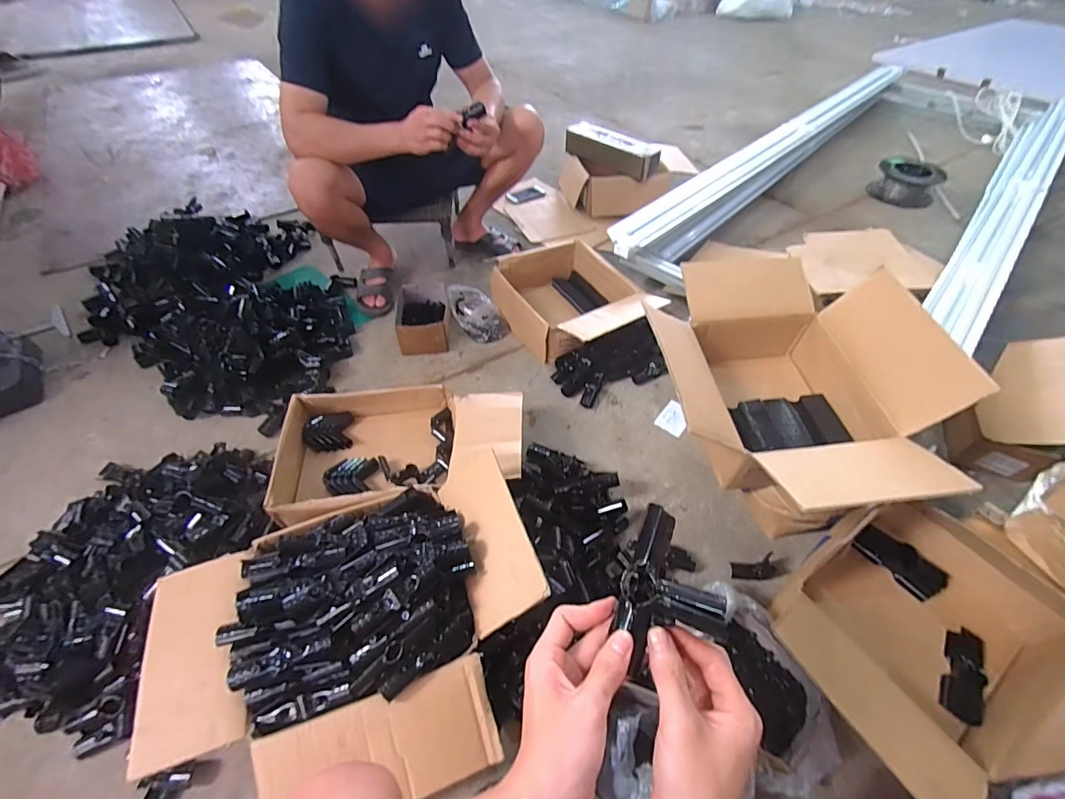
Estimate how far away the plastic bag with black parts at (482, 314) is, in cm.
134.9
